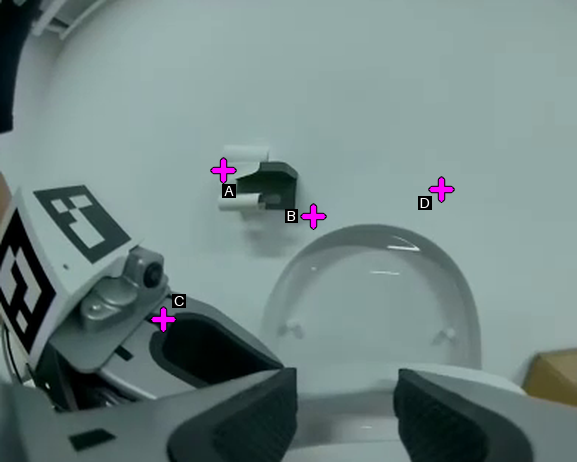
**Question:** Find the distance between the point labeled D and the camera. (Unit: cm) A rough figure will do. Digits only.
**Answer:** 46

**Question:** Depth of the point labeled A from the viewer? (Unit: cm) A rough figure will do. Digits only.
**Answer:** 52

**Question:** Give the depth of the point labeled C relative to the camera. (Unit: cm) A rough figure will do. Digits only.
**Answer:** 15

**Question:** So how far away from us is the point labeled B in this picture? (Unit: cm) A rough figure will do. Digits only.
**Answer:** 56

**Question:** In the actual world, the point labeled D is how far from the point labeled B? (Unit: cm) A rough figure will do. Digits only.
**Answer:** 33

